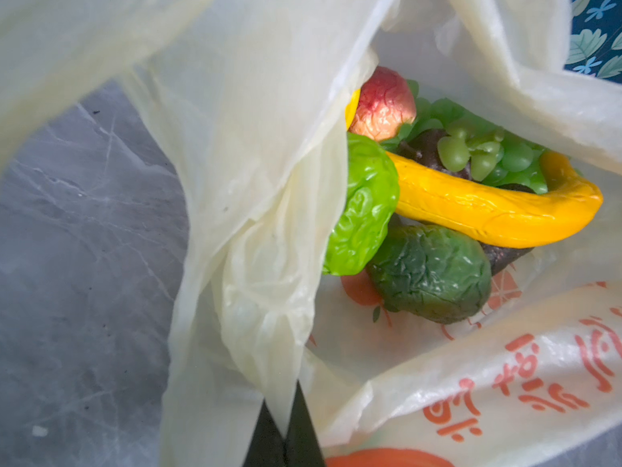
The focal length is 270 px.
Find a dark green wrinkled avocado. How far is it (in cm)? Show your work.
Location: (428, 269)
Endpoints: (419, 315), (442, 226)
Span in pixels = √((442 - 419)² + (315 - 226)²) = 92 px
Physical span ≈ 4.8 cm
Depth = focal length × physical span / span in pixels = 270 × 4.8 / 92 = 14.1 cm
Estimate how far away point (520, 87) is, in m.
0.13
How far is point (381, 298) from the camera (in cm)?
16.2
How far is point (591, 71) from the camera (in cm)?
45.0
